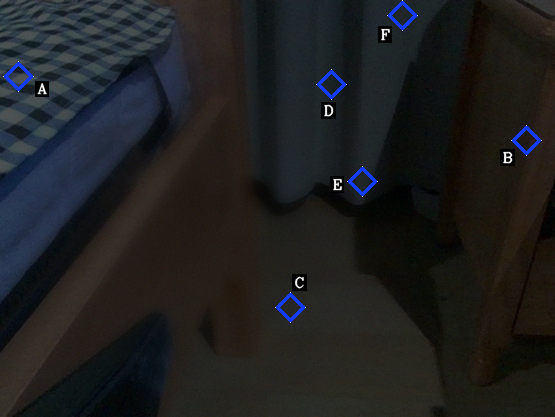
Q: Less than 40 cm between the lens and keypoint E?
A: no
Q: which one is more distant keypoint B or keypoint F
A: keypoint F
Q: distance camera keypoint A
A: 32.1 cm
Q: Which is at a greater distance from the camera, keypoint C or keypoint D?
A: keypoint D
